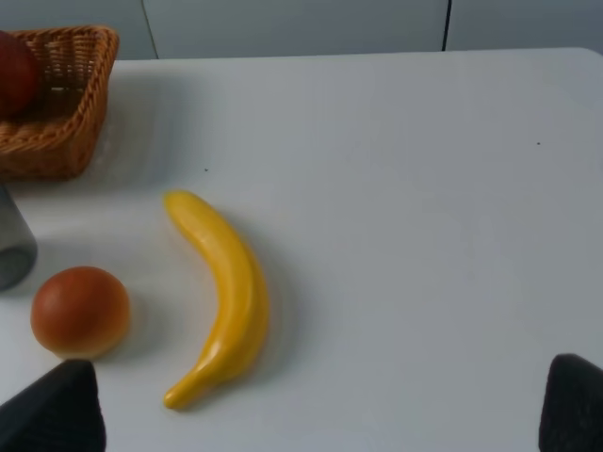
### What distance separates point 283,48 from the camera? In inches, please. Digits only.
32.2

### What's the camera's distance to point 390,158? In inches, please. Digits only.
21.6

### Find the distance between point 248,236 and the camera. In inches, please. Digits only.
19.4

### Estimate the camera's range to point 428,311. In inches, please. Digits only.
17.3

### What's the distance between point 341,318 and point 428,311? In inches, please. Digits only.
2.6

